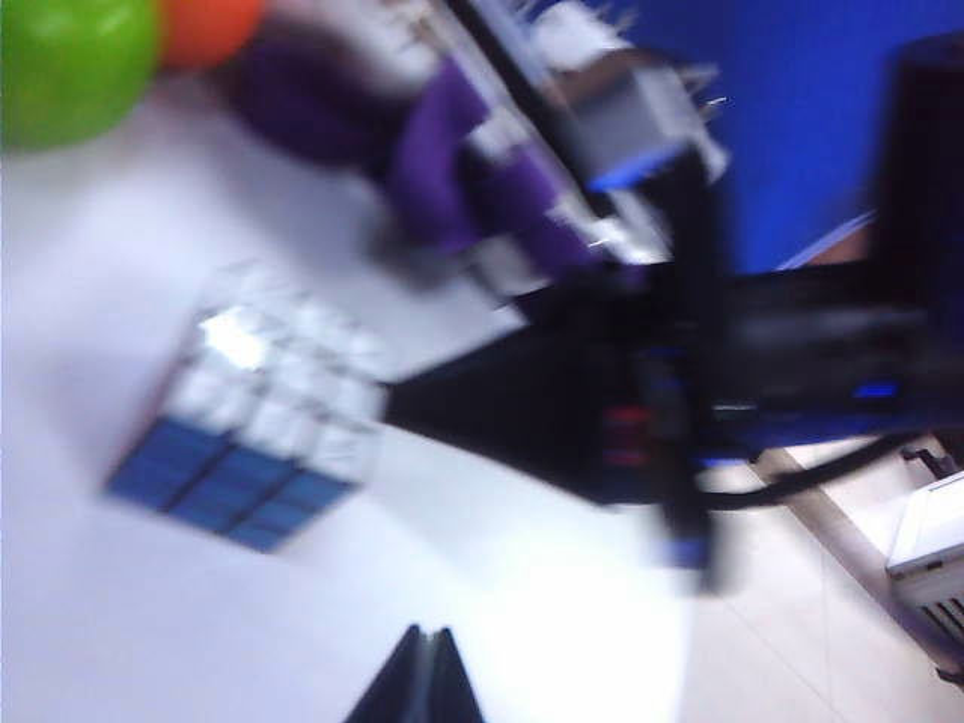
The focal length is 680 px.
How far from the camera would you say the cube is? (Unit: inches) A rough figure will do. About 7 inches.
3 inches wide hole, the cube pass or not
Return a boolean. True
